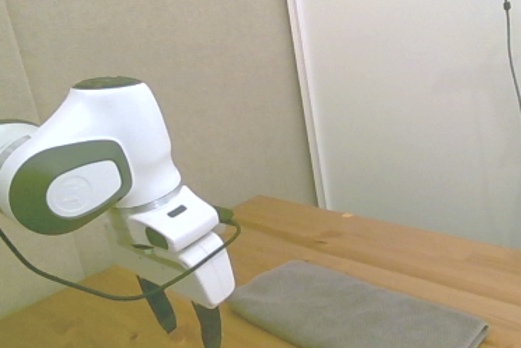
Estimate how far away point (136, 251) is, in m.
0.666
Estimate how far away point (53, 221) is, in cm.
50.8
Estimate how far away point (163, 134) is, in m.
0.595
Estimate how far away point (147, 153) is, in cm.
57.9
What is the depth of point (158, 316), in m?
0.716
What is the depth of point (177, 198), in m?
0.614
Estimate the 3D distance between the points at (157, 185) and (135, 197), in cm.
2.5
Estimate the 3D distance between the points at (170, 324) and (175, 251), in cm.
20.4
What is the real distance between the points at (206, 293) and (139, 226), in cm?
10.2
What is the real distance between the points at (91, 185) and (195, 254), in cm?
12.9
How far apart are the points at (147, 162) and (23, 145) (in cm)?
11.5
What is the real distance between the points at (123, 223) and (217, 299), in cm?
13.1
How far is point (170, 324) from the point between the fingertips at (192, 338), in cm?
4.1
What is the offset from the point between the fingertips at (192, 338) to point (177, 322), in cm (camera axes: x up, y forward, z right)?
1.2, 2.8, -2.8
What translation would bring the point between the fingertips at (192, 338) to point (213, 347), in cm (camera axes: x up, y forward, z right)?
0.3, -3.5, 3.5
